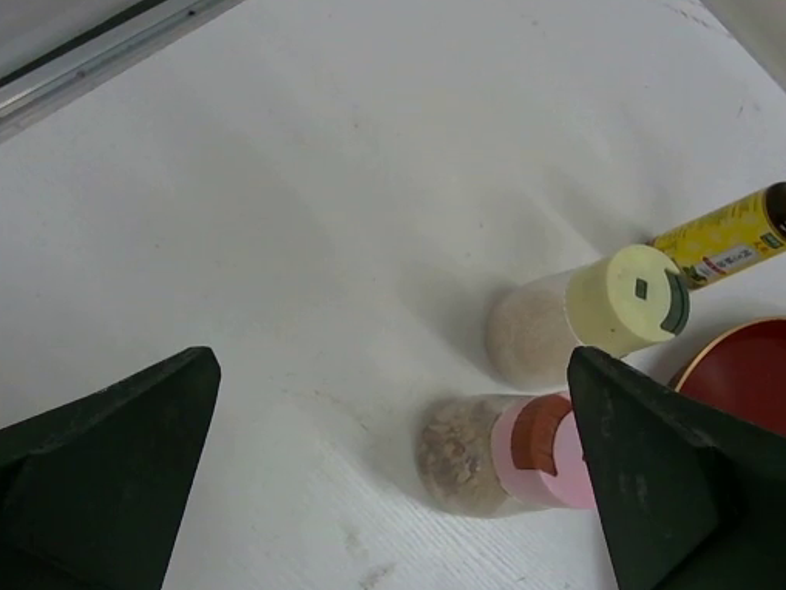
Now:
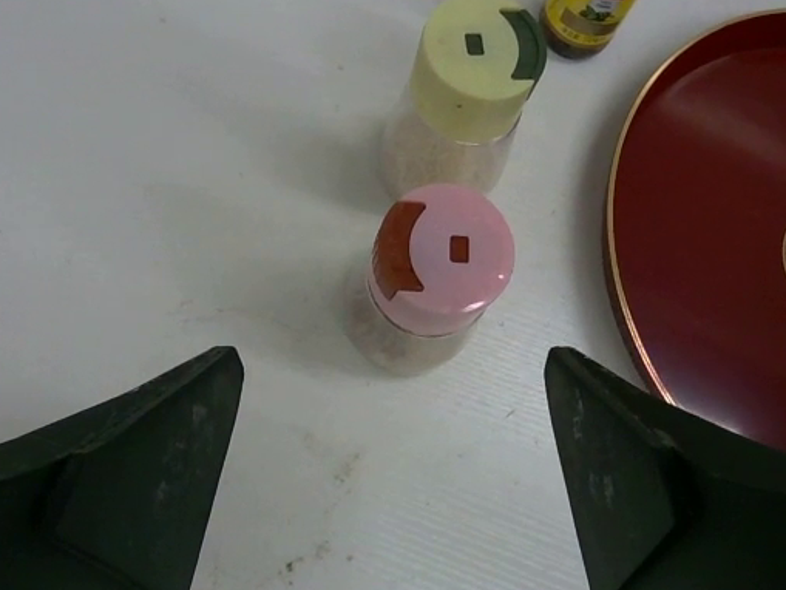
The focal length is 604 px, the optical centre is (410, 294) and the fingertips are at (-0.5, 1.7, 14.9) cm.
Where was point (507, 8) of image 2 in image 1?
[669, 269]
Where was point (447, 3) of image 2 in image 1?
[628, 249]
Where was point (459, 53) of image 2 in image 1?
[629, 291]
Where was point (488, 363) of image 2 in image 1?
[519, 528]
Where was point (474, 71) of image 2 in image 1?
[636, 310]
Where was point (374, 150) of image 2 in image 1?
[488, 305]
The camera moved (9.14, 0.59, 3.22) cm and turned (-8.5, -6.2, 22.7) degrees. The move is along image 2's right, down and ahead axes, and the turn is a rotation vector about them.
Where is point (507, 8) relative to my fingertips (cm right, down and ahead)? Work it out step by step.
Same point in image 1: (669, 269)
Lens distortion: small
With the camera's turn undone = (669, 269) rotated by (8.5, 6.2, -22.7) degrees = (707, 55)
Parallax in x = 707 - 507 = 200 px
Pixels from centre = 707 - 410 = 297 px
Depth = (focal length × move right - pixels from centre × move ahead) / parallax = (604 × 9.14 - 297 × 3.22) / 200 = (5520.56 - 956.34) / 200 = 4564.22 / 200 = 22.8 cm
Right of the camera = (x - centre x) × depth / focal length = (507 - 410) × 22.8 / 604 = 3.7 cm
Down from the camera = (y - centre y) × depth / focal length = (8 - 294) × 22.8 / 604 = -10.8 cm
From the fingertips = (right, down, depth) - fingertips = (3.7, -10.8, 22.8) - (-0.5, 1.7, 14.9) = (4.2, -12.5, 7.9) cm
Between the fingers? no
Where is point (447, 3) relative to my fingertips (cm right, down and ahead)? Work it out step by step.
Same point in image 1: (628, 249)
Lens distortion: small
With the camera's turn undone = (628, 249) rotated by (8.5, 6.2, -22.7) degrees = (656, 54)
Parallax in x = 656 - 447 = 209 px
Pixels from centre = 656 - 410 = 246 px
Depth = (focal length × move right - pixels from centre × move ahead) / parallax = (604 × 9.14 - 246 × 3.22) / 209 = (5520.56 - 792.12) / 209 = 4728.44 / 209 = 22.6 cm
Right of the camera = (x - centre x) × depth / focal length = (447 - 410) × 22.6 / 604 = 1.4 cm
Down from the camera = (y - centre y) × depth / focal length = (3 - 294) × 22.6 / 604 = -10.9 cm
From the fingertips = (right, down, depth) - fingertips = (1.4, -10.9, 22.6) - (-0.5, 1.7, 14.9) = (1.9, -12.6, 7.7) cm
Between the fingers? no
